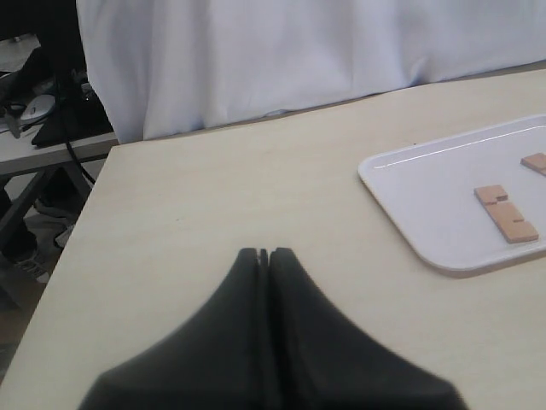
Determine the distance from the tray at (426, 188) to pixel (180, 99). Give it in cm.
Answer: Estimated: 39.8 centimeters.
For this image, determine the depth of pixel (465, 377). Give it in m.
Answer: Around 0.274 meters.
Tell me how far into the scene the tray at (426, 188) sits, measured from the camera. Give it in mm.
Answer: Maybe 451 millimeters.
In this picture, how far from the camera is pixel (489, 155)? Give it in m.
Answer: I'd say 0.482 meters.
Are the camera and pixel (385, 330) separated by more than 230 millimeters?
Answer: yes
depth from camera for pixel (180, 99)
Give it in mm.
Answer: It's 660 millimeters away.
